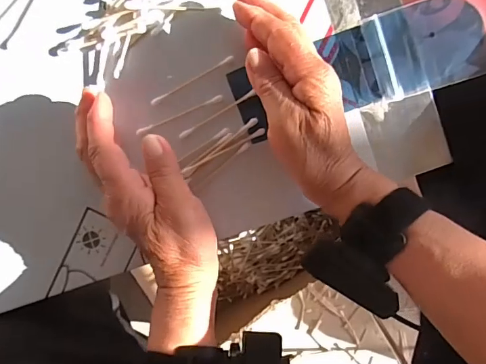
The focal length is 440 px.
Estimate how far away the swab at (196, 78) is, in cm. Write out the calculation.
Endpoints: (150, 104), (234, 56)
Real span: about 7.5 cm
Apparent span = sqrt((234 - 150)^2 + (104 - 56)^2) = 97 px
Distance = focal length * real span / apparent span = 440 * 7.5 / 97 = 34.0 cm
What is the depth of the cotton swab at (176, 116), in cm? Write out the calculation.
Endpoints: (135, 133), (223, 97)
Real span: about 7.5 cm
Apparent span = sqrt((223 - 135)^2 + (133 - 97)^2) = 95 px
Distance = focal length * real span / apparent span = 440 * 7.5 / 95 = 34.7 cm
